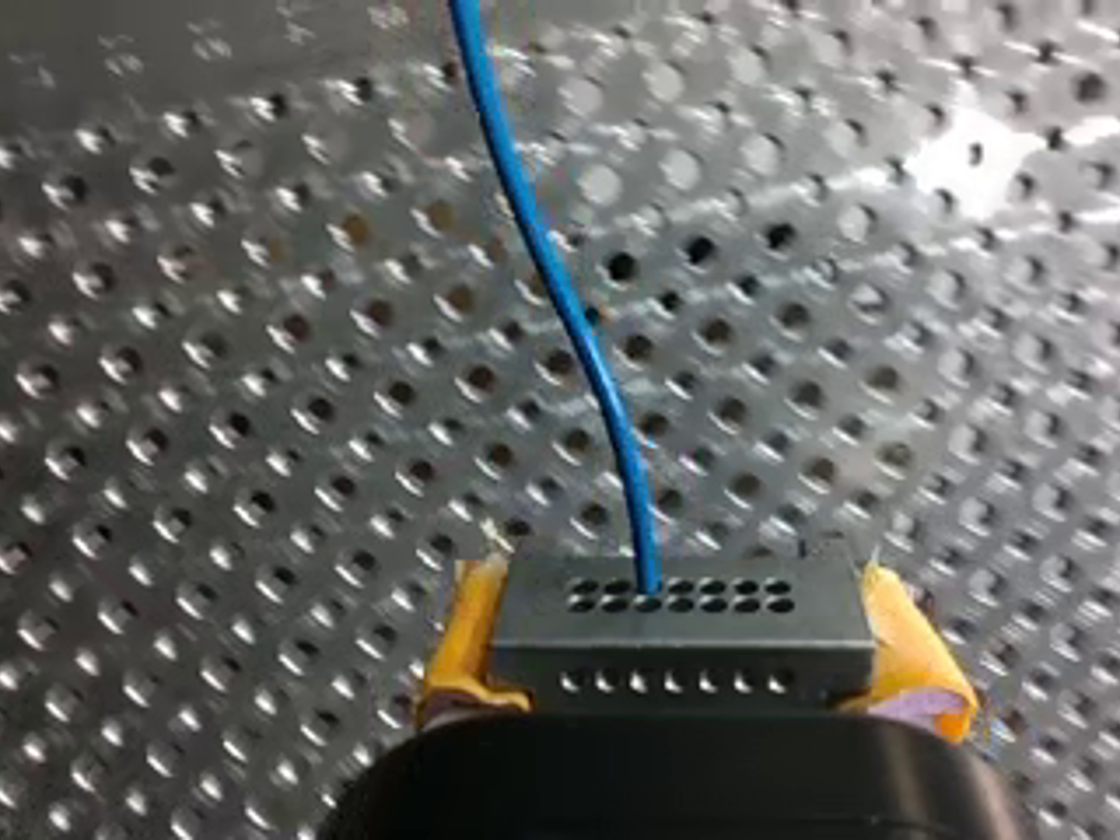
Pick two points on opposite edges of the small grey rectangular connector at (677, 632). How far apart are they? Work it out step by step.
Actual span ≈ 4.0 cm
Endpoints: (493, 641), (867, 623)
Span in the image = √((867 − 493)² + (641 − 623)²) = 374 px
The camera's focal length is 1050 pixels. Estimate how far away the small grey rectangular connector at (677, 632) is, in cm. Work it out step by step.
Distance = focal length × actual span ÷ span in the image = 1050 × 4.0 ÷ 374 = 11.2 cm
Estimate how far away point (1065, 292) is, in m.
0.266
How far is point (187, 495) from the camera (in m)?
0.259
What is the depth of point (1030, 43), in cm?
25.1
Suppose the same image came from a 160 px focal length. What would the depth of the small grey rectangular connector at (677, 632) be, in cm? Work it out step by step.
Distance = focal length × actual span ÷ span in the image = 160 × 4.0 ÷ 374 = 1.7 cm
